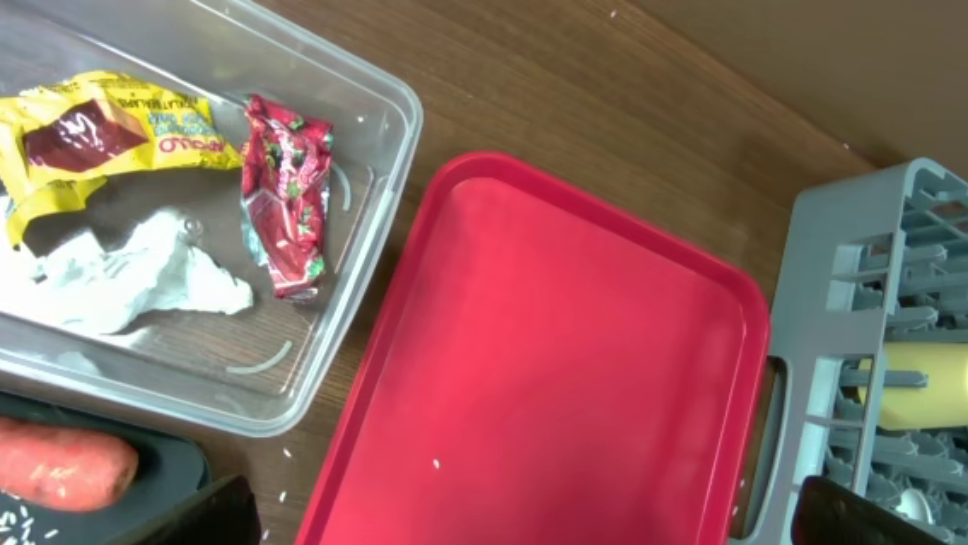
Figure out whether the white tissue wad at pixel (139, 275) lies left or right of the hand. left
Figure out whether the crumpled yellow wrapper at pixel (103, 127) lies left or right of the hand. left
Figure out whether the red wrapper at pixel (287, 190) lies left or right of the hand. left
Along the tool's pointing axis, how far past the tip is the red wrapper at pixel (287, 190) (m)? 0.254
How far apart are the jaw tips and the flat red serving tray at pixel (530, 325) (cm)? 30.0
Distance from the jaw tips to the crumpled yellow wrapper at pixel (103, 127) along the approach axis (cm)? 21.0
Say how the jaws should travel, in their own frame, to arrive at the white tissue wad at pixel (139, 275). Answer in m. left by 0.210, down by 0.042, forward by 0.202
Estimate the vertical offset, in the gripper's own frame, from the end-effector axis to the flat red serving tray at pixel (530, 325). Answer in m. down by 0.112
